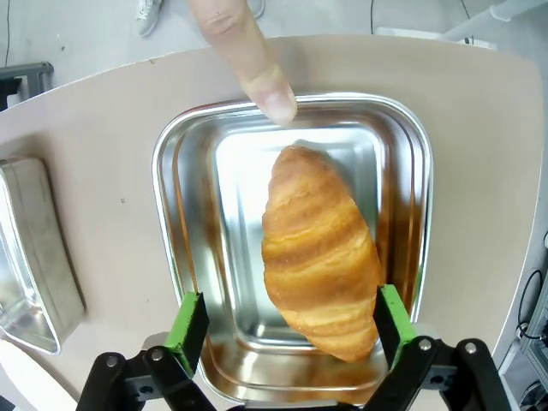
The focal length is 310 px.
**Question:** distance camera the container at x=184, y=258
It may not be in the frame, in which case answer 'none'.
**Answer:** 160 millimeters

